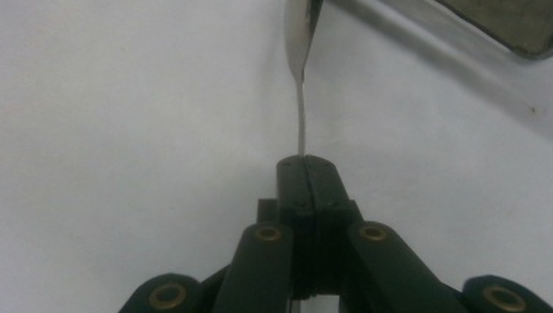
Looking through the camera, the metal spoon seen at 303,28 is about 13.2 centimeters away.
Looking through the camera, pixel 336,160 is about 13.1 centimeters away.
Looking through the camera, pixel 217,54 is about 13.1 centimeters away.
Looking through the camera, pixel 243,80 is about 13.1 centimeters away.
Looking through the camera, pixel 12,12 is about 13.0 centimeters away.
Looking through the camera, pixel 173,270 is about 12.9 centimeters away.
